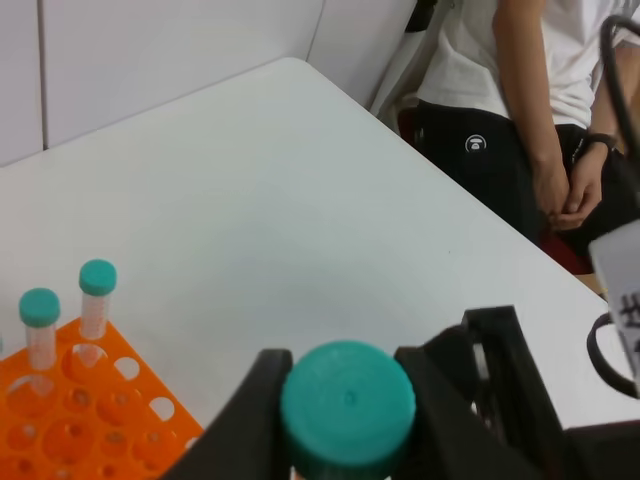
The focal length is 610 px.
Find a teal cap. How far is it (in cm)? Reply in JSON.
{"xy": [347, 402], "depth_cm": 9.5}
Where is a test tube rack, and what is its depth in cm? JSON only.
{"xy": [107, 422], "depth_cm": 36.9}
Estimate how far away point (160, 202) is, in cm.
51.3
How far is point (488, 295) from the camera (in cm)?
57.4
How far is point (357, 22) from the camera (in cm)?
76.4
